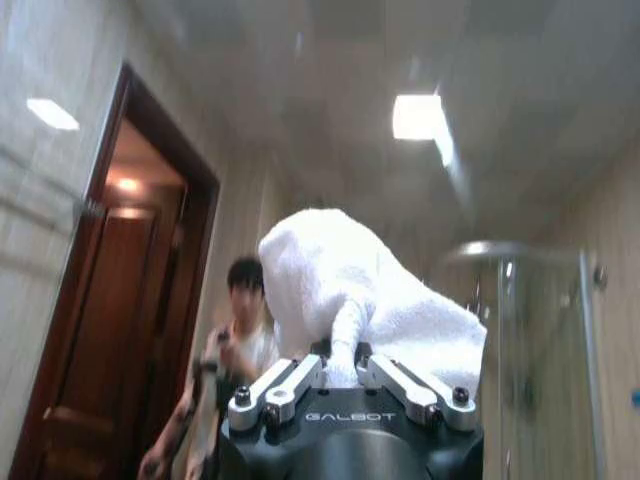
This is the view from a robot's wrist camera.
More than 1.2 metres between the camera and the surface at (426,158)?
Yes.
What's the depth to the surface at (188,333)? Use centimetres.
177.1 centimetres.
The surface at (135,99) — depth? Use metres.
1.409 metres.
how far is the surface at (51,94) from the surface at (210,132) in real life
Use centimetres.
88.7 centimetres.
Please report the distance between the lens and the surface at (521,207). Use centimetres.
223.1 centimetres.
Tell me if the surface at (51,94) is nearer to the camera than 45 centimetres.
No.
